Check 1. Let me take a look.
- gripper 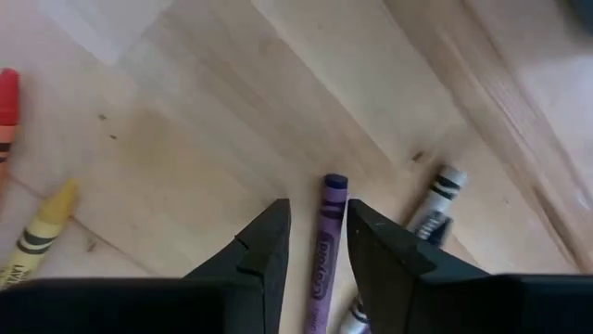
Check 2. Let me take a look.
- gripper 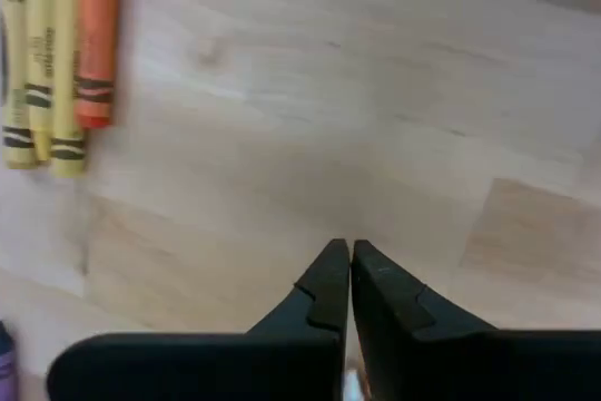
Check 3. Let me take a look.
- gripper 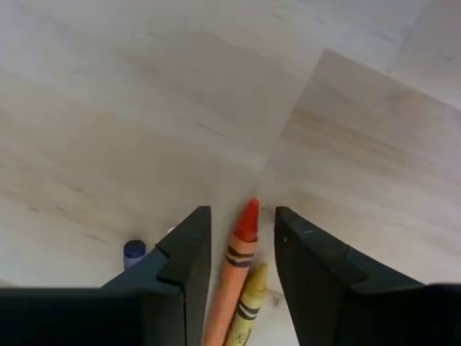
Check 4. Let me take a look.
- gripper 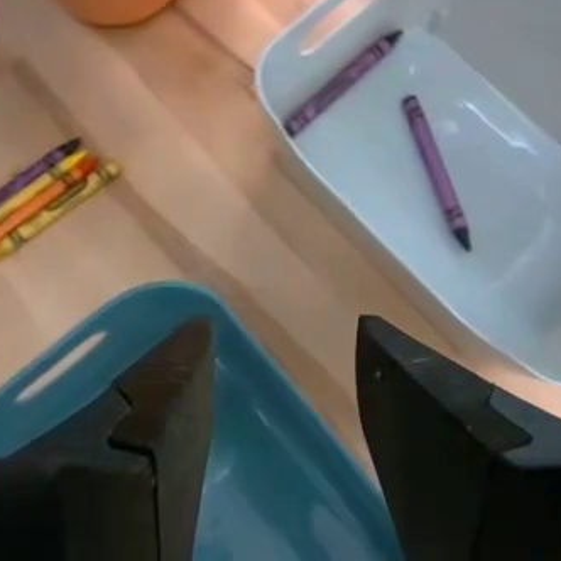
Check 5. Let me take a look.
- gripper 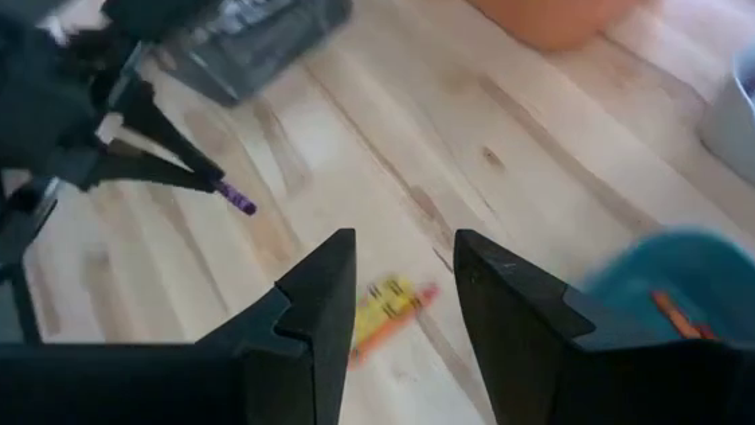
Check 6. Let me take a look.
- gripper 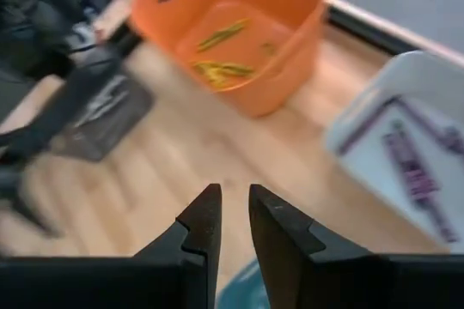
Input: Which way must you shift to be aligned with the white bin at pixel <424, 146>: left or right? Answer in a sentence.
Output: The lateral correction needed for the white bin at pixel <424, 146> is to the right.
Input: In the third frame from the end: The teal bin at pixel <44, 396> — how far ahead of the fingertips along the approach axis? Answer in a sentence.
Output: Ignoring sideways offset, the teal bin at pixel <44, 396> is ahead of the fingertips along the tool axis by 0.110 metres.
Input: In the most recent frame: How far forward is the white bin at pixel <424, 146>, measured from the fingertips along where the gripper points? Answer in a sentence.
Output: Ignoring sideways offset, the white bin at pixel <424, 146> is ahead of the fingertips along the tool axis by 0.204 metres.
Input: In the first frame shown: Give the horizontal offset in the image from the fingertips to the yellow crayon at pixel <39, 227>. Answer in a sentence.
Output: The lateral offset of the yellow crayon at pixel <39, 227> from the gripper fingertips is 0.088 metres to the left.
